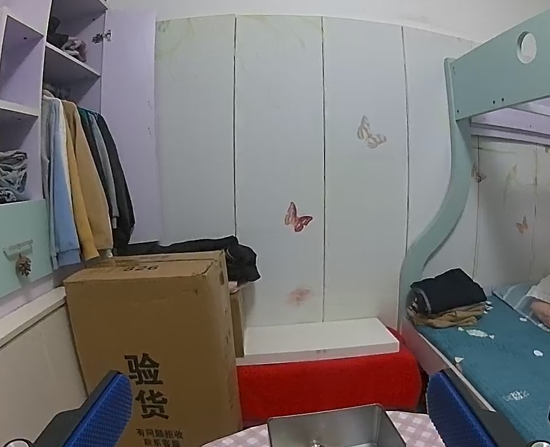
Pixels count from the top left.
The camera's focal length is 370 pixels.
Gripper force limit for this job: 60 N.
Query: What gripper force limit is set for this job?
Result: The gripper force limit is 60 N.
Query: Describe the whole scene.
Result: This is a bedroom with pale wall panels decorated with butterflies, an open wardrobe of hanging clothes on the left and a bed with teal bedding on the right. A big cardboard box with black Chinese characters stands near the wardrobe, beside a red-covered surface with a white flat object on top. In the foreground, a metal tray sits on a checkered surface.
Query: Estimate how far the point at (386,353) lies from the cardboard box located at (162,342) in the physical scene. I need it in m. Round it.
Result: Approximately 0.9 m
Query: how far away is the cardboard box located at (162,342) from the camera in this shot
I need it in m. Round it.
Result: Approximately 0.9 m
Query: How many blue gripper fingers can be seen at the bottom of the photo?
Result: Two blue gripper fingers can be seen.
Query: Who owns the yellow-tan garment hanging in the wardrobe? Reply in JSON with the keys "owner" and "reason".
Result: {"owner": null, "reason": "The photo can't show who owns the garment."}
